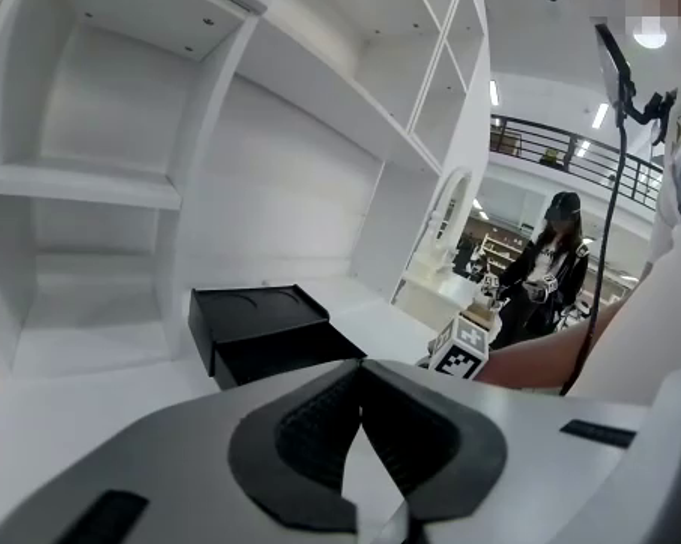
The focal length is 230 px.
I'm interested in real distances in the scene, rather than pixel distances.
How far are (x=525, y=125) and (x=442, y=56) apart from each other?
183.50 inches

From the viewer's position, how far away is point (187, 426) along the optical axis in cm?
5.5

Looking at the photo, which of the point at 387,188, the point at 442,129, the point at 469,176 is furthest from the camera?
the point at 469,176

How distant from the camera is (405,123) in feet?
1.51

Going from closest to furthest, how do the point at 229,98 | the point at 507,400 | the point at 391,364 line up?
the point at 507,400
the point at 391,364
the point at 229,98

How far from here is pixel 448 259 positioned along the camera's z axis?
1.80 meters

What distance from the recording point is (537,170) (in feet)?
9.36

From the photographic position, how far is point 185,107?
11.85 inches

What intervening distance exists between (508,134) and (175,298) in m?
5.31

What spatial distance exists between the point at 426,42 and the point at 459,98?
287 mm

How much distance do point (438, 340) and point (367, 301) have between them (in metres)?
0.45

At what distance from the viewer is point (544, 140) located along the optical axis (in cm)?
284.7

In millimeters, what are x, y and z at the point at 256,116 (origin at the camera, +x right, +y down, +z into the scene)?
(-202, -353, 441)

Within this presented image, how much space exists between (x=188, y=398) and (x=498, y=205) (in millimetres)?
5240

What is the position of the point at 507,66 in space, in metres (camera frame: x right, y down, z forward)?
(3.131, -3.887, 2.626)

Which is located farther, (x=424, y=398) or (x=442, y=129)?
(x=442, y=129)

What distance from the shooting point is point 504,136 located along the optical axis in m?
3.29

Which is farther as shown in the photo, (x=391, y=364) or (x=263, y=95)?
(x=263, y=95)

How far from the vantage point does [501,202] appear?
3800 millimetres

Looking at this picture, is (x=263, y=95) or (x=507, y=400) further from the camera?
(x=263, y=95)

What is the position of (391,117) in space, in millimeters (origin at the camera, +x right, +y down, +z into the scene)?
(103, -323, 404)

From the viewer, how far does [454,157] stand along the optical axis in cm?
130.1

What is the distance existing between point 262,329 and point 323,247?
466 millimetres
